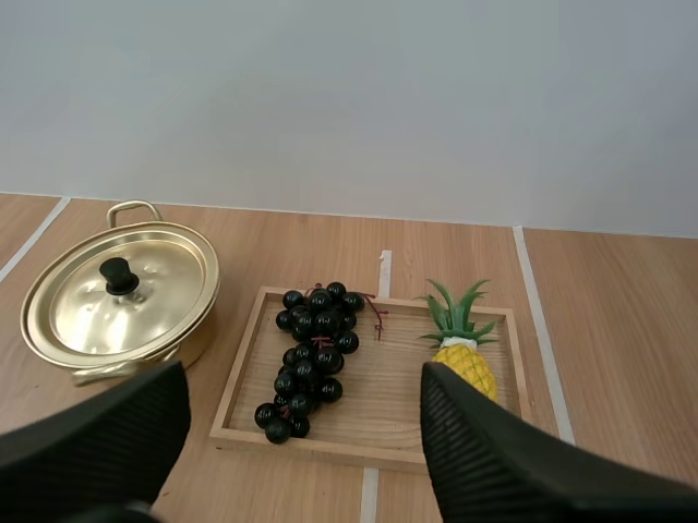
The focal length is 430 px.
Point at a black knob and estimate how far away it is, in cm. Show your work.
Pixel: (122, 280)
Edge pixels: (110, 260), (126, 293)
Size in the image = sqrt((126 - 110)^2 + (293 - 260)^2) = 37 px
Real size ≈ 3.2 cm
Distance = focal length * real size / size in the image = 430 * 3.2 / 37 = 37.2 cm
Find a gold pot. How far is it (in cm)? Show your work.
Pixel: (122, 305)
Edge pixels: (66, 368), (200, 235)
Size in the image = sqrt((200 - 66)^2 + (368 - 235)^2) = 189 px
Real size ≈ 16.2 cm
Distance = focal length * real size / size in the image = 430 * 16.2 / 189 = 36.9 cm
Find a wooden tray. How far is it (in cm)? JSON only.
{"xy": [369, 429], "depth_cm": 35.9}
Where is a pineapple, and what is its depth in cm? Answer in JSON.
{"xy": [459, 340], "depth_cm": 36.2}
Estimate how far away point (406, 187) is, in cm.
51.3
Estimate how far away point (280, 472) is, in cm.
34.4
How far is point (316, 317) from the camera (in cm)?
36.5
